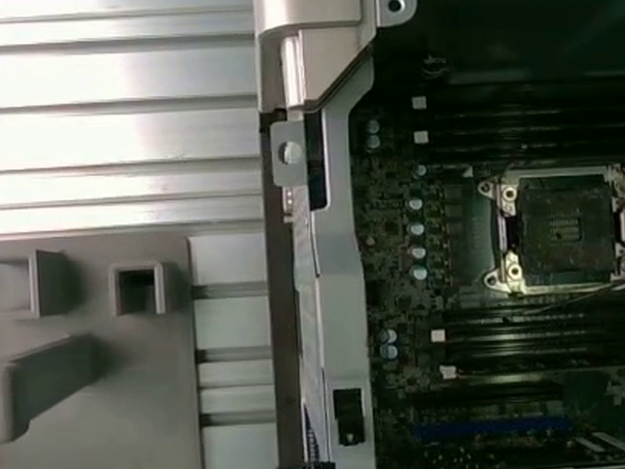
* **depth to point (x=170, y=286):** 350mm
* **point (x=165, y=248) camera distance:** 371mm
* **larger camera distance point (x=38, y=309) or point (x=19, y=45):** point (x=19, y=45)
* **depth at point (x=474, y=199):** 372mm
* **dist point (x=170, y=286) to point (x=514, y=236):** 206mm
* **distance camera to point (x=543, y=100):** 379mm
* **camera range to point (x=514, y=236):** 370mm
